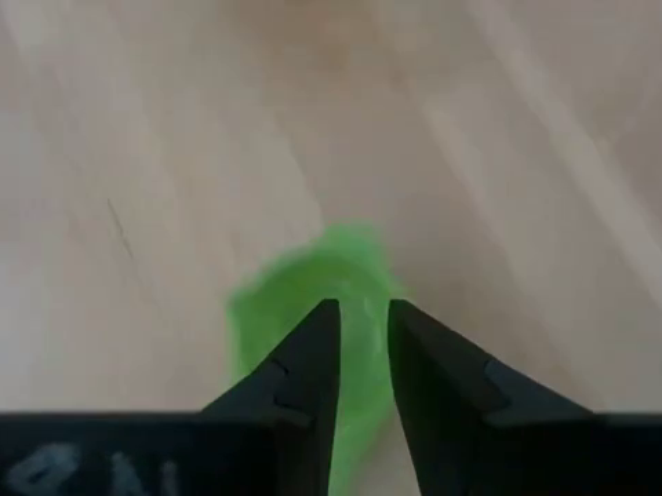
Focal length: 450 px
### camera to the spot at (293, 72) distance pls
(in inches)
Roughly 7.0 in.

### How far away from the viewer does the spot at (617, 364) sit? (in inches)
Estimated at 5.4 in.

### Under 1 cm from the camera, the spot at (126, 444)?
No

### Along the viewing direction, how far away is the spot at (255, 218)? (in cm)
The depth is 16.8 cm.

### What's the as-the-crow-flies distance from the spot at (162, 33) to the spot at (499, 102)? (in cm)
~14.4 cm

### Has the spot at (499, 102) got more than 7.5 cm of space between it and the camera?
Yes

